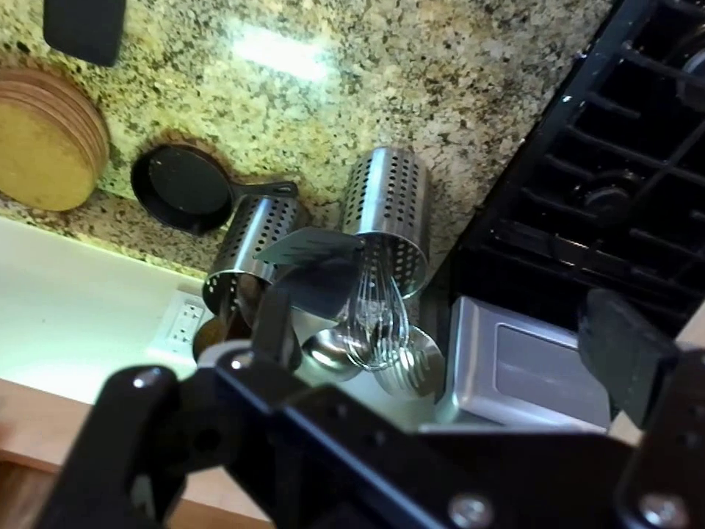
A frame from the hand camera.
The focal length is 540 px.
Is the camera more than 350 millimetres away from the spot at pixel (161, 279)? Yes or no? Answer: yes
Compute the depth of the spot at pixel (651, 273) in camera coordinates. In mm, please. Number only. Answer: 808
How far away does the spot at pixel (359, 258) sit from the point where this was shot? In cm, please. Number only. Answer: 65.2
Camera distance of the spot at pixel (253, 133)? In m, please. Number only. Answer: 0.752
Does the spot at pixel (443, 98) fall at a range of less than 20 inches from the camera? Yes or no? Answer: no
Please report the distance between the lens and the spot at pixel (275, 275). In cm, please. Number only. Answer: 69.6
